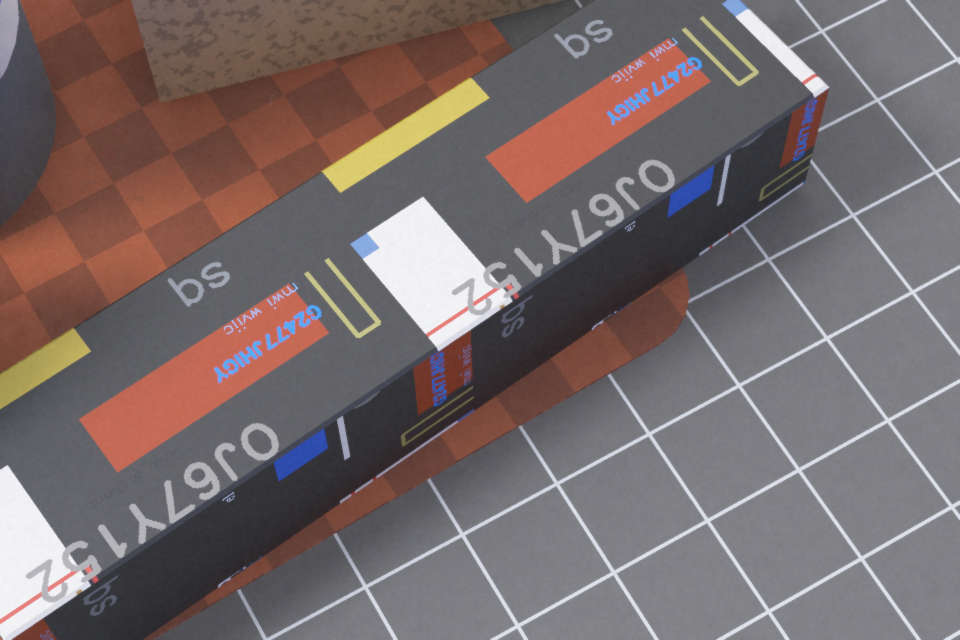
From the lens, the surface at column 150, row 167 is about 450 millimeters away.
The actual distance between the surface at column 229, row 190 and the surface at column 291, row 454 is close to 94 millimeters.
A straight line from the surface at column 739, row 167 to the surface at column 150, row 167 would be 138 millimeters long.
The estimated distance from the surface at column 35, row 559 to the surface at column 375, row 10 is 159 millimeters.
